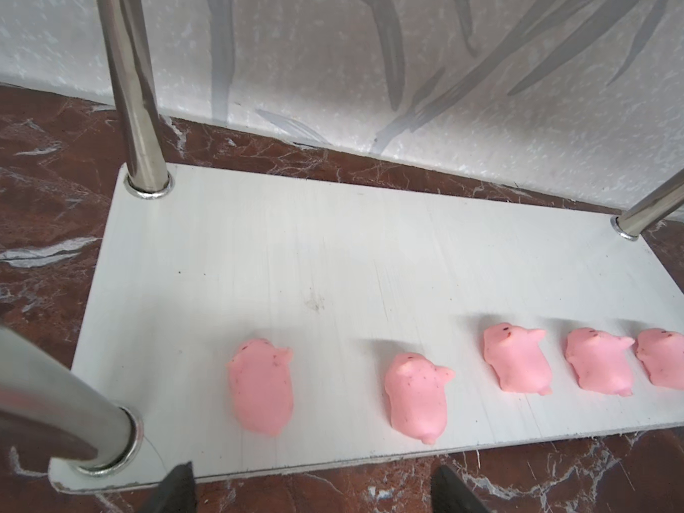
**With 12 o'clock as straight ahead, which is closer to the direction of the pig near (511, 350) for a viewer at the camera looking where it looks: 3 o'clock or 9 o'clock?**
3 o'clock

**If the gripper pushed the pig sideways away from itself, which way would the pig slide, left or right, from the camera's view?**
right

